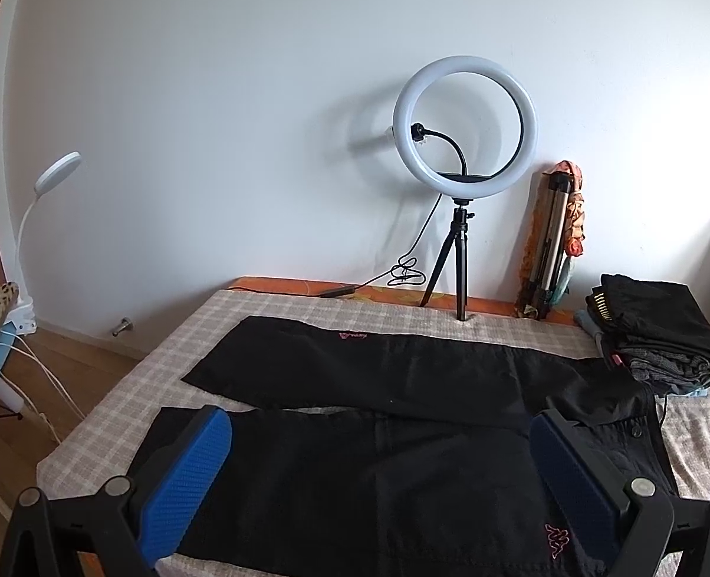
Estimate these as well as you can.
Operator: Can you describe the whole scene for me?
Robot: A pair of black pants with small pink logos lies spread out on a table with a checked cloth, with a two-jawed gripper in front. Behind it stand a ring light on a small tripod and a folded tripod leaning near the white wall, and a stack of folded dark clothes sits on the right. A white lamp and some cables are off to the left, above a wooden floor.
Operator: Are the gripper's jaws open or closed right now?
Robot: Open
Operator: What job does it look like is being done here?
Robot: Folding clothes
Operator: How much is the distance from the spot at pixel 224,13 to the flat black fabric pants at pixel 378,437? Tell me briefly.
Robot: Close to 87.5 cm.
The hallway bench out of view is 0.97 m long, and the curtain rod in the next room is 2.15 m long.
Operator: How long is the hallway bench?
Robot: 0.97 m
